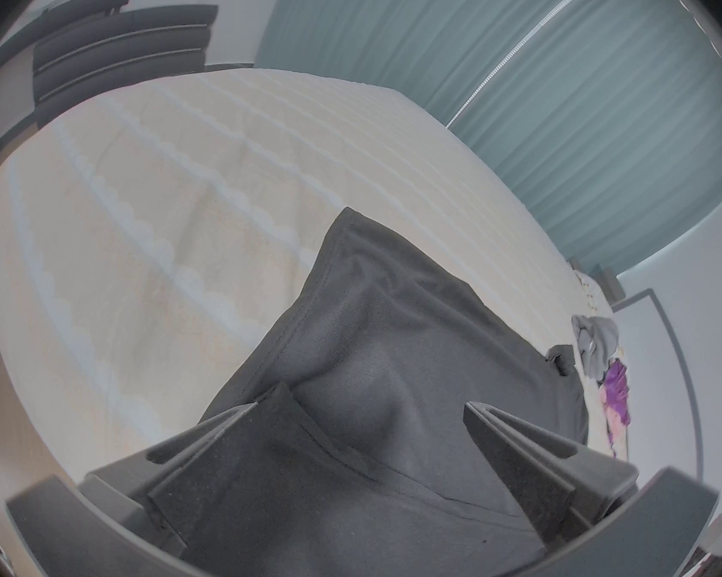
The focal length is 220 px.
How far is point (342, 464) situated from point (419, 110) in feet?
3.952

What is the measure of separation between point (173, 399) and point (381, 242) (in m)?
0.188

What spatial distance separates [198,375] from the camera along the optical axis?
10.1 cm

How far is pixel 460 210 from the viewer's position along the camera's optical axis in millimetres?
378

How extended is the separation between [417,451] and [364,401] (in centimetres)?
5.7

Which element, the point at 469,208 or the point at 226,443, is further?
the point at 469,208

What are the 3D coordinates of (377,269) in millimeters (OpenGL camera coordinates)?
(13, 16, -185)

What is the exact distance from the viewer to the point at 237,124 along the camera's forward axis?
21.6 cm

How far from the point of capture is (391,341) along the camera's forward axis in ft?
0.543

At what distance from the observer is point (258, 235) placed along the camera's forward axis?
161 mm

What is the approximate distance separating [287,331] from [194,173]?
167 mm

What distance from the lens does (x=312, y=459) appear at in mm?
101

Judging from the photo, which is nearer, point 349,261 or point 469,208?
point 349,261

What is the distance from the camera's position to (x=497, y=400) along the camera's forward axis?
19.3 centimetres

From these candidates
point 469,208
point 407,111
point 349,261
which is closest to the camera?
point 349,261

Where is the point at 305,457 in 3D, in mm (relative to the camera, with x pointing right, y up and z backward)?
(-31, -92, -101)

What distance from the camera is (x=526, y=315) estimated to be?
32.8cm

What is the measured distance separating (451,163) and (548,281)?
426 millimetres

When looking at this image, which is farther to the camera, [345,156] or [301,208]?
[345,156]

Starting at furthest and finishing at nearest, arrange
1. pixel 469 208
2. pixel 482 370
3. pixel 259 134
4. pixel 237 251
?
pixel 469 208
pixel 259 134
pixel 482 370
pixel 237 251

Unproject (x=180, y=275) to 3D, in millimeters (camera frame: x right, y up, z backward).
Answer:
(-115, 10, -119)

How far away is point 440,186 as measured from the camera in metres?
0.390

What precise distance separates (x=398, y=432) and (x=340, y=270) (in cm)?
12.6
